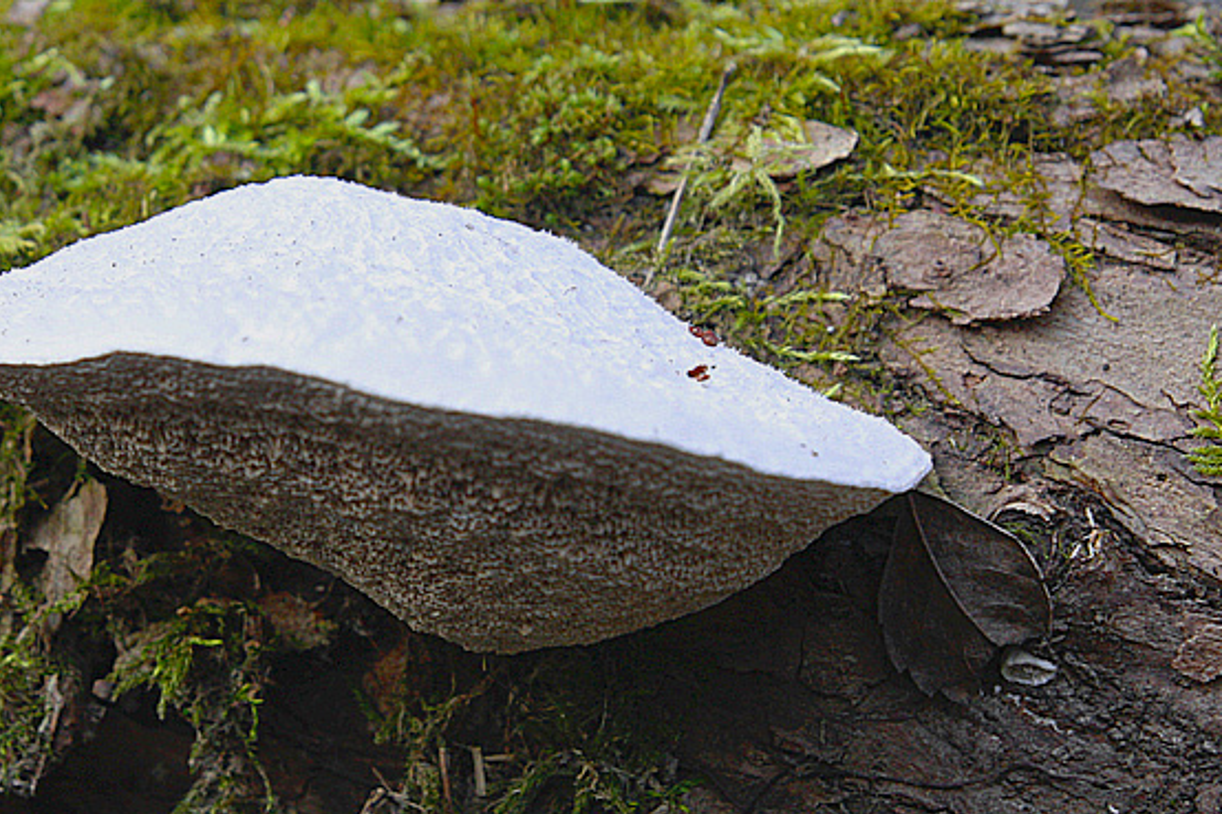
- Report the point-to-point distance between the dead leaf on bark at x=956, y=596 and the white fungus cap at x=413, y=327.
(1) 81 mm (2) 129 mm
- 1
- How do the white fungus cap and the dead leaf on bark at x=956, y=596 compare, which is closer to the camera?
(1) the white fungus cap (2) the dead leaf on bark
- 1
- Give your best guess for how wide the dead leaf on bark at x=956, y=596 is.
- 21 mm
